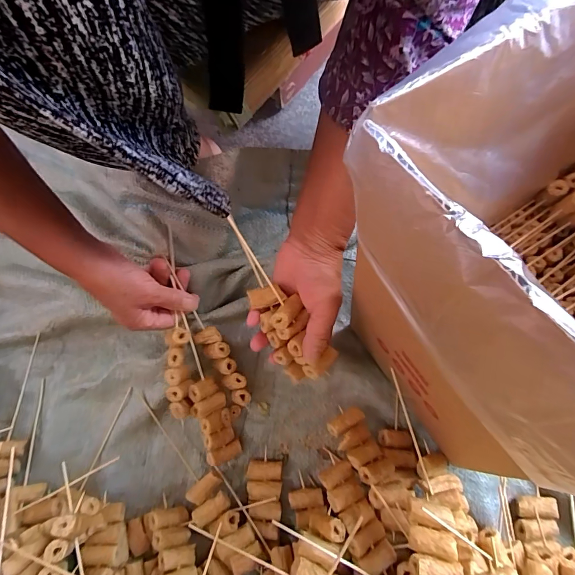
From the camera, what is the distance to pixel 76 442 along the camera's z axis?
45.0cm

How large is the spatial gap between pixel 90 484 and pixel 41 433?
90 millimetres

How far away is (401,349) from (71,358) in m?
0.414

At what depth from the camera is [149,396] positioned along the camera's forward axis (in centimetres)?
44.3

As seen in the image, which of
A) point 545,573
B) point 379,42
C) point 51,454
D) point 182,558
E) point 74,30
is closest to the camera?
point 74,30

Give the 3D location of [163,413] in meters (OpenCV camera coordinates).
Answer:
(-0.151, 0.152, 0.444)

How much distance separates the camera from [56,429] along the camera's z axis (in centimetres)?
45.1

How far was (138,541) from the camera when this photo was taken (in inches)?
16.03

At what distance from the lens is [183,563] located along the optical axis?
0.377 meters

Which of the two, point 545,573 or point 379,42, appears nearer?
point 379,42

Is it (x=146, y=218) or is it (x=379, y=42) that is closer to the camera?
(x=379, y=42)

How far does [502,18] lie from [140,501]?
0.532m

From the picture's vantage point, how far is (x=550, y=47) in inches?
7.46

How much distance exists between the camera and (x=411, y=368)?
0.320 m

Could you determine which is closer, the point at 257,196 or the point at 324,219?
the point at 324,219

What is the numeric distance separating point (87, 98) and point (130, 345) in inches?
12.84

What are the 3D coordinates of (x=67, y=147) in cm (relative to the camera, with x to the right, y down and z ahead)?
(-16.5, -10.5, 27.5)

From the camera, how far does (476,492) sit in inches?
15.52

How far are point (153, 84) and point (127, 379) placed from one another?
0.342 m

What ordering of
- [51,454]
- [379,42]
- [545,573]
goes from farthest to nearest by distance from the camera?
[51,454], [545,573], [379,42]

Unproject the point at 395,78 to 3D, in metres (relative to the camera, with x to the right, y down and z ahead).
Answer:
(0.079, -0.152, 0.266)

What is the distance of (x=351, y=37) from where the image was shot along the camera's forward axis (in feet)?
0.903

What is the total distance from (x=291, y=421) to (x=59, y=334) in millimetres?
320
